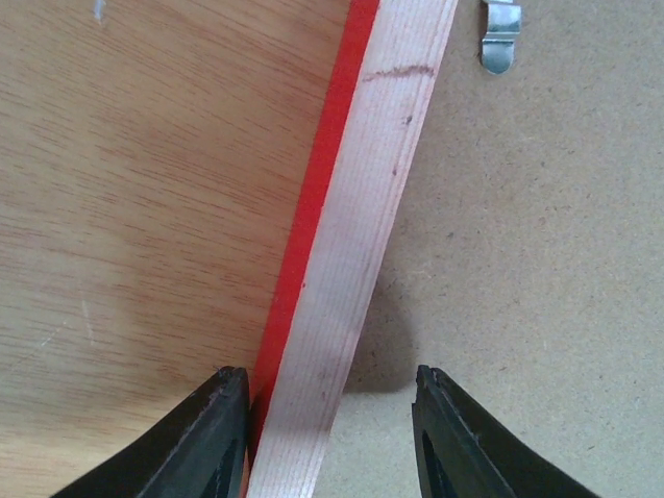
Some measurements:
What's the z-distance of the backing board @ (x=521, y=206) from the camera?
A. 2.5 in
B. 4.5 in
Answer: B
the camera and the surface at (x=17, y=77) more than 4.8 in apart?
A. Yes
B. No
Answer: B
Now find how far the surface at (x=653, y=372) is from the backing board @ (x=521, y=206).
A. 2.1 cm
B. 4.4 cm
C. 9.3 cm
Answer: C
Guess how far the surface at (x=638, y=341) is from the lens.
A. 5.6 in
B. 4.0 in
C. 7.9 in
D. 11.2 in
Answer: A
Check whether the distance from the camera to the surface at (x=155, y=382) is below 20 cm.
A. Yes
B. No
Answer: A
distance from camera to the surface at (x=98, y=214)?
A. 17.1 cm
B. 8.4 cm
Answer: B
